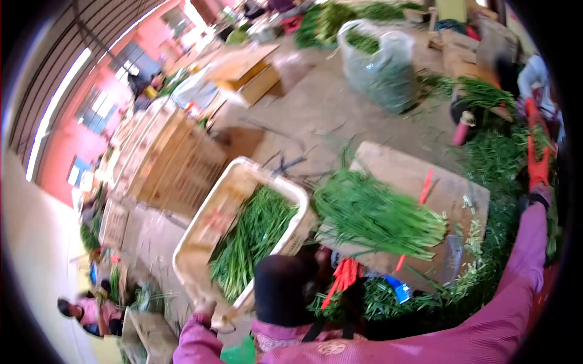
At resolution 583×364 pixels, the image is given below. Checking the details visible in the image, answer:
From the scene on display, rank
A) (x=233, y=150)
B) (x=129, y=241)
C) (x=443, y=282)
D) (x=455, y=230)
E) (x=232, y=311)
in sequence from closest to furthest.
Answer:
(x=443, y=282)
(x=455, y=230)
(x=232, y=311)
(x=233, y=150)
(x=129, y=241)

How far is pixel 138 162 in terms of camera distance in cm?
84.0

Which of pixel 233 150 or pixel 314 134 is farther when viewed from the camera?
pixel 233 150

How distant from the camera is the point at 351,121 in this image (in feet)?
3.780

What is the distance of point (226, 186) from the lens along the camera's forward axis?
894mm

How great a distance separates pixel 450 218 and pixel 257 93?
5.725 ft

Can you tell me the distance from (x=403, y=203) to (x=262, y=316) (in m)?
0.540

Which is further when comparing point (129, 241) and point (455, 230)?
point (129, 241)

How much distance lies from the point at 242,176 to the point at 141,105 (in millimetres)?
3304

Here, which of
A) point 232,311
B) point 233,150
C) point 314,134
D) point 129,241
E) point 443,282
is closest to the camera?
point 443,282

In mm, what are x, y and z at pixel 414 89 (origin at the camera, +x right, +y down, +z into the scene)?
(834, -618, 879)

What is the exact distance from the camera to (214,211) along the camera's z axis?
911mm

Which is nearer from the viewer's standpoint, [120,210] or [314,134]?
[314,134]

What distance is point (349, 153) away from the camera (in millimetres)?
1046

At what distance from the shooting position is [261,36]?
8.070ft

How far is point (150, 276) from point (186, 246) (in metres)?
1.083

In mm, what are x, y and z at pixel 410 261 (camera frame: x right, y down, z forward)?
(394, 245, 456)

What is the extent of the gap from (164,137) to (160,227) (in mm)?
1105

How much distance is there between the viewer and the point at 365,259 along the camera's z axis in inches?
20.80

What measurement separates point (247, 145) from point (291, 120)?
39.4 cm

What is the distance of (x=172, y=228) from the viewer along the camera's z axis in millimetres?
1500

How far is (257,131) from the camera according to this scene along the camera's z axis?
1491 millimetres

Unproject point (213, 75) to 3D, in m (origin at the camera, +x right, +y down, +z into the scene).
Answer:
(-0.688, -1.034, 1.449)
